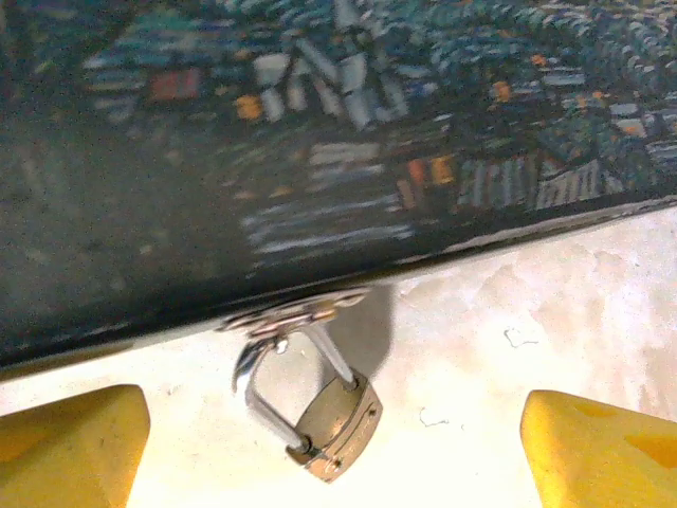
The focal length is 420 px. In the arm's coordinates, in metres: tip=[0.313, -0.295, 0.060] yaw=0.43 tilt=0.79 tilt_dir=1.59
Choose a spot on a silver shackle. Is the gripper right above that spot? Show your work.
Silver shackle: at (255, 351)
Going straight down, the gripper lands at: (281, 395)
Error right in the picture ≈ -0.021 m
Error up in the picture ≈ 0.012 m
Picture right, in the arm's axes = (cos(yaw), sin(yaw)) = (cos(0.43), sin(0.43)) = (0.909, 0.417)
Picture up, in the arm's axes = (-sin(yaw), cos(yaw)) = (-0.417, 0.909)
Move = error right × picture right + error up × picture up = -0.021 × (0.909, 0.417) + 0.012 × (-0.417, 0.909) = (-0.024, 0.002) m
New position = tip + move = (0.313, -0.295) + (-0.024, 0.002) = (0.289, -0.293) m
Length of the move = √((-0.024)² + 0.002²) = 0.024 m
Lined up (within 0.02 m)? 0.024 ≥ 0.02, so no
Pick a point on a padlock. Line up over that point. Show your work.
Padlock: at (334, 429)
Going straight down, the gripper lands at: (281, 395)
Error right in the picture ≈ 0.010 m
Error up in the picture ≈ -0.008 m
Picture right, in the arm's axes = (cos(yaw), sin(yaw)) = (cos(0.43), sin(0.43)) = (0.909, 0.417)
Picture up, in the arm's axes = (-sin(yaw), cos(yaw)) = (-0.417, 0.909)
Move = error right × picture right + error up × picture up = 0.010 × (0.909, 0.417) + (-0.008) × (-0.417, 0.909) = (0.012, -0.003) m
New position = tip + move = (0.313, -0.295) + (0.012, -0.003) = (0.325, -0.298) m
Length of the move = √(0.012² + (-0.003)²) = 0.012 m
Already lined up (within 0.02 m)? 0.012 < 0.02, so yes
